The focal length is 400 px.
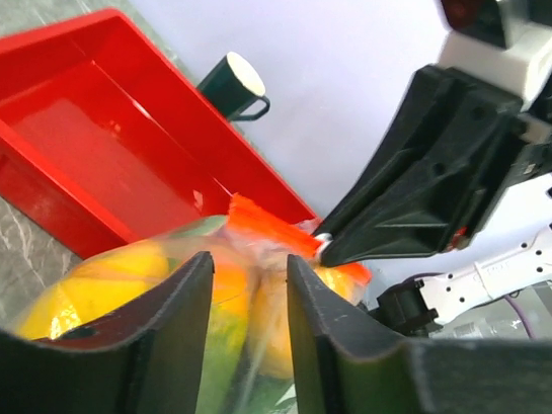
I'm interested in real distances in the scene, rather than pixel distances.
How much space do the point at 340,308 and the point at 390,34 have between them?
2.321 feet

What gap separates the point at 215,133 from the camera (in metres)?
0.561

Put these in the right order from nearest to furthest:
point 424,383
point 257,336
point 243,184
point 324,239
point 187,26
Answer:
point 424,383
point 257,336
point 324,239
point 243,184
point 187,26

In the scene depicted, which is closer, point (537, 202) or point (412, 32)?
point (412, 32)

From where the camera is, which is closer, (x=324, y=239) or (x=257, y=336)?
(x=257, y=336)

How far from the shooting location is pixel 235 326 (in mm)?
199

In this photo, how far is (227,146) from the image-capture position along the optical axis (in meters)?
0.569

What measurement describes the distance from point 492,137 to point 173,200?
15.18 inches

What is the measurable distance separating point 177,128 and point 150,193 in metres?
0.127

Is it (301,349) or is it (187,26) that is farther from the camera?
(187,26)

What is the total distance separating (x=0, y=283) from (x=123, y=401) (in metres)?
0.307

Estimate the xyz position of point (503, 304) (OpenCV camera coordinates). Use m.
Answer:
(0.496, 0.212, 0.866)

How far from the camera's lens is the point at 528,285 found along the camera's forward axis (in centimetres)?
51.8

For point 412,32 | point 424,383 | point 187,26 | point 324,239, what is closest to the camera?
point 424,383

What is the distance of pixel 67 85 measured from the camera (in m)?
0.465

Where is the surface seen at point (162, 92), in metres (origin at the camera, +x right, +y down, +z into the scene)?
(-0.154, -0.155, 0.536)

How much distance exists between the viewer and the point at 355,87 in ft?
2.456

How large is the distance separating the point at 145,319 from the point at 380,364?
57 mm

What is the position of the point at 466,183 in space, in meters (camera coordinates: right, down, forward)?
(0.106, -0.013, 0.223)

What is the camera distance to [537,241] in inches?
20.37

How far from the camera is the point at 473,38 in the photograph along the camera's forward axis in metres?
0.216

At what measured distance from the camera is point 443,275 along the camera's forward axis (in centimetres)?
57.7

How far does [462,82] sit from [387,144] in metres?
0.050
